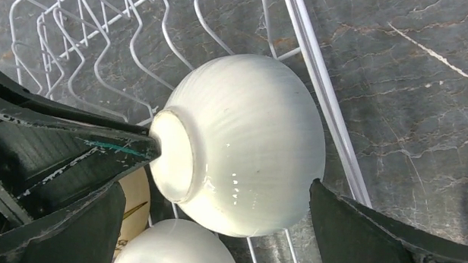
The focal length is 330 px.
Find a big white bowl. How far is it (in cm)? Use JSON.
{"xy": [238, 131], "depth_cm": 16.5}
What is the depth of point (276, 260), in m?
0.258
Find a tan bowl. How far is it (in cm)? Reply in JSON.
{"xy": [134, 183], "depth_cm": 27.6}
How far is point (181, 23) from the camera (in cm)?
30.6
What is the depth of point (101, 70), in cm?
35.7
